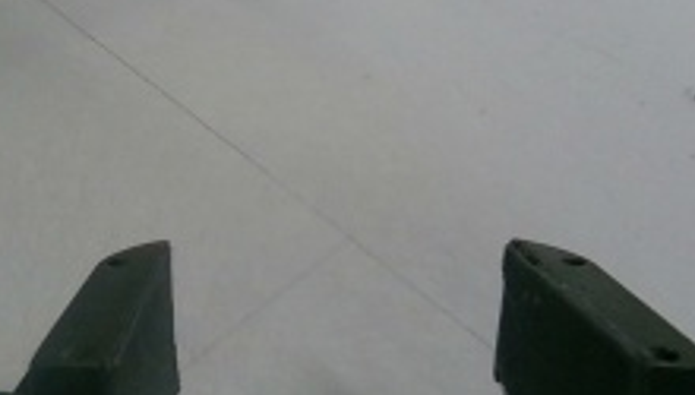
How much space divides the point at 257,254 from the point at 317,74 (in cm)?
6.9

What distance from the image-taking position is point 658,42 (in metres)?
0.231

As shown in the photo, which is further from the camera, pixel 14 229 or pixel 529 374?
pixel 14 229

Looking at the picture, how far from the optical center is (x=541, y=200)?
0.597ft

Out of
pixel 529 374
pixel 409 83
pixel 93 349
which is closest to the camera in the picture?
pixel 93 349

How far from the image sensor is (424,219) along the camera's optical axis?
17.4cm

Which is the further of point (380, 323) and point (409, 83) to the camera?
point (409, 83)

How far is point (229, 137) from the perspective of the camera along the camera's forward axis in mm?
188

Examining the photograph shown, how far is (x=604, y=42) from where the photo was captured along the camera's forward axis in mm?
229

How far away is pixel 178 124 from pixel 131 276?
110mm

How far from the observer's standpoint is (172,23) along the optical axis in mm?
221

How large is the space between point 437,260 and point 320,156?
0.142ft

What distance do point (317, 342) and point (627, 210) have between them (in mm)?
89

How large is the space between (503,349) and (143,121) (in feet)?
0.420

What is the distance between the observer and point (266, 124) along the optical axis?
0.631 feet

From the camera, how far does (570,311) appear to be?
0.270 feet

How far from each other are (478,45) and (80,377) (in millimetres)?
183

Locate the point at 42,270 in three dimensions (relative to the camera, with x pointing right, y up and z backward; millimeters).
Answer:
(-72, -17, -154)

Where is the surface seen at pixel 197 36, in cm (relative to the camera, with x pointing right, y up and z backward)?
(-4.7, 5.0, -21.7)

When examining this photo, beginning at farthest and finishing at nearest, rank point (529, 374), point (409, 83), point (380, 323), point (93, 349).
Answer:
point (409, 83)
point (380, 323)
point (529, 374)
point (93, 349)

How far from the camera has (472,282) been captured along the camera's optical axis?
0.534ft

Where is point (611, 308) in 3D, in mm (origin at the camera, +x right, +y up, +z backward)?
(30, -13, -81)
